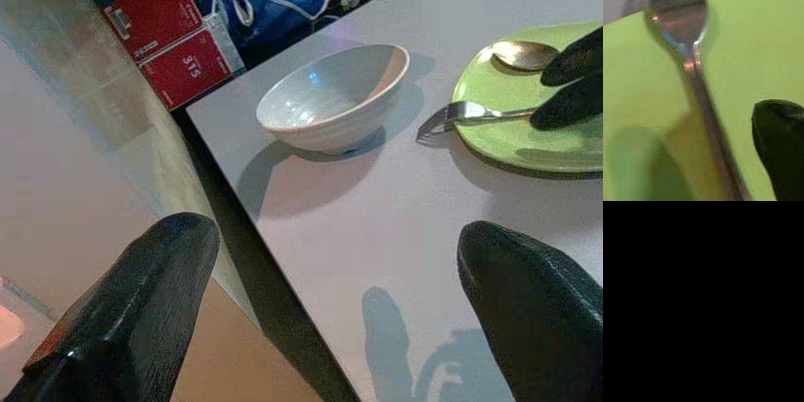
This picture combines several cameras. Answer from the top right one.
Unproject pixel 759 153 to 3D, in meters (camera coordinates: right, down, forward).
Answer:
(0.018, 0.018, 0.107)

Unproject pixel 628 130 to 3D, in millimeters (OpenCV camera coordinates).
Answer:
(-28, 11, 111)

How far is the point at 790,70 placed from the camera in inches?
5.22

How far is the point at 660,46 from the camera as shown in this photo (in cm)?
12.8

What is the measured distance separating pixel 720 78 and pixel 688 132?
27 millimetres

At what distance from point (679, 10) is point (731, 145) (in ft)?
0.203

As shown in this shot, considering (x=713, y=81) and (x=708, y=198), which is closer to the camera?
(x=708, y=198)

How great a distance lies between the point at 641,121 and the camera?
0.113 m

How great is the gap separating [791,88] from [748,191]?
0.046m

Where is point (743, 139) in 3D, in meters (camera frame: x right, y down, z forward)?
(0.014, 0.014, 0.115)

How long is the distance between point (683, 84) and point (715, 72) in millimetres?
14

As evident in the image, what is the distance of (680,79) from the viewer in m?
0.124

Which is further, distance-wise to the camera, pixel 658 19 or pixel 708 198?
pixel 658 19

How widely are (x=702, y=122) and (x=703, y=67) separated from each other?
0.024 m

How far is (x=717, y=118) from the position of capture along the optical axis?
0.117 m

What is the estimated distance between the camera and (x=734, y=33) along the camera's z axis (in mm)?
136

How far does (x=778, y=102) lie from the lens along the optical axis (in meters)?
0.104

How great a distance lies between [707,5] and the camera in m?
0.135

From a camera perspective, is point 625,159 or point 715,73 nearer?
point 625,159

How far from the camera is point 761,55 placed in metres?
0.134

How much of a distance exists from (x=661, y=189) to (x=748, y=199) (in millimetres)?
29
